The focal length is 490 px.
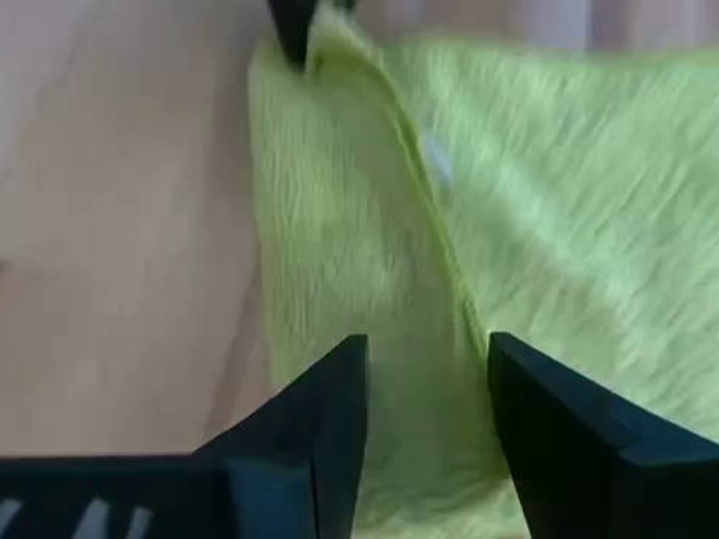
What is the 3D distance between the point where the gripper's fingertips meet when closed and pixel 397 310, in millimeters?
23

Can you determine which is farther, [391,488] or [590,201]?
[590,201]

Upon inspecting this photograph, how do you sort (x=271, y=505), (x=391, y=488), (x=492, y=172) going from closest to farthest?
1. (x=271, y=505)
2. (x=391, y=488)
3. (x=492, y=172)

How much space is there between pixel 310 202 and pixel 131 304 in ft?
0.192

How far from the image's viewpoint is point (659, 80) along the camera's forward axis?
0.563 ft

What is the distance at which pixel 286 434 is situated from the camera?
6.3 centimetres

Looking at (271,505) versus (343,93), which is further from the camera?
(343,93)

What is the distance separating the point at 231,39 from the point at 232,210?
0.222 feet

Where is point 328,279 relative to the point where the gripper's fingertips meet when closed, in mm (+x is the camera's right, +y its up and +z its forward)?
(-24, 16, 27)

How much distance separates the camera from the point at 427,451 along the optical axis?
0.114 m

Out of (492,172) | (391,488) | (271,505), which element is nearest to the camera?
(271,505)

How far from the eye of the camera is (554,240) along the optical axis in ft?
0.483

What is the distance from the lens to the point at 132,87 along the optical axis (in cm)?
16.6

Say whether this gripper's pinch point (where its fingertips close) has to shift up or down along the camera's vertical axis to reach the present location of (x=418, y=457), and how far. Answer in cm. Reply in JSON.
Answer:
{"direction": "down", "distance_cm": 2.5}

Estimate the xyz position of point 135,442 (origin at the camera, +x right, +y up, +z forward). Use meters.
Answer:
(-0.058, -0.045, 0.127)

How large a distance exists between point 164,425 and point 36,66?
0.427ft

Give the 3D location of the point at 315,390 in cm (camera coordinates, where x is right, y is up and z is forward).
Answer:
(-0.7, -1.9, 7.7)

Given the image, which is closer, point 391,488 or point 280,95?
point 391,488

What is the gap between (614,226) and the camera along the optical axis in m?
0.152

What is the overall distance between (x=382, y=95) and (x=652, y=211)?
0.315 ft

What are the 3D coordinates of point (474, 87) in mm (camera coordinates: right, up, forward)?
(39, 62, 163)

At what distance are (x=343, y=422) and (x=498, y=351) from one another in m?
0.036

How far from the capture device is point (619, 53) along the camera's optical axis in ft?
0.574

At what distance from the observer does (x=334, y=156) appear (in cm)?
14.9

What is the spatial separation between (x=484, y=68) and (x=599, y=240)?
7.1 centimetres

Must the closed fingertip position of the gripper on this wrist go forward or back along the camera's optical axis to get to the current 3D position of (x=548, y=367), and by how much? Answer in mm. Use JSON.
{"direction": "back", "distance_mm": 25}

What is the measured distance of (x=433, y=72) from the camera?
16.3 cm
